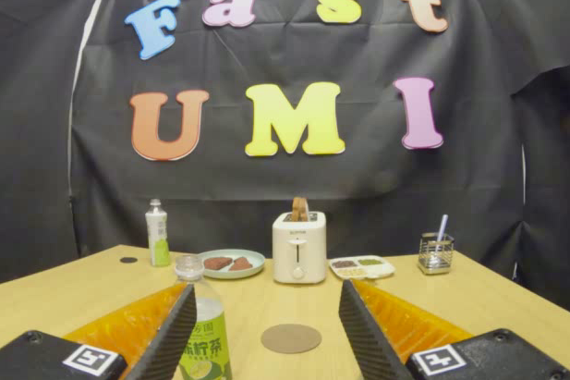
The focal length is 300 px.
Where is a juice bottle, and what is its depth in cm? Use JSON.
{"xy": [206, 333], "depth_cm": 24.2}
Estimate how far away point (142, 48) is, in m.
1.029
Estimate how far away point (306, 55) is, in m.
0.986
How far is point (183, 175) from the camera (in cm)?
99.0
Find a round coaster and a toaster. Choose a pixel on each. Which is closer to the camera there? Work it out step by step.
Round coaster: pixel (291, 338), depth ≈ 37.7 cm
Toaster: pixel (299, 249), depth ≈ 63.2 cm
Depths: 37.7 < 63.2
Answer: round coaster
